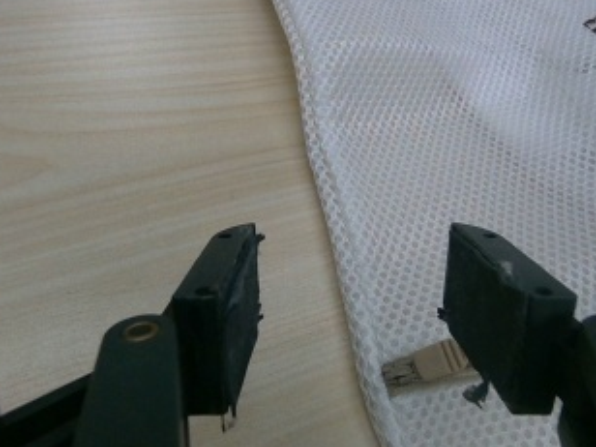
Is the zipper at pixel x=417, y=364 less than 8 cm away from where the picture was taken? Write 1 for yes and 0 for no.
Answer: 0
What distance separates pixel x=66, y=97 from the camera in centimetres? Round it.
Answer: 18 cm
which one closer to camera, pixel x=140, y=43 or pixel x=347, y=343?
Answer: pixel x=347, y=343
Check whether pixel x=91, y=347 lies at a greater depth than pixel x=467, y=298. Write 1 for yes and 0 for no.
Answer: 1
From this vantage point, how far off is pixel x=391, y=358 in centimetres? Round it.
Answer: 14 cm
the depth at pixel x=60, y=275 in centimetres? Round it.
Answer: 14 cm
Estimate the true distance between pixel x=91, y=347 and pixel x=347, y=343. Use centimetres. Round it.
Answer: 8 cm
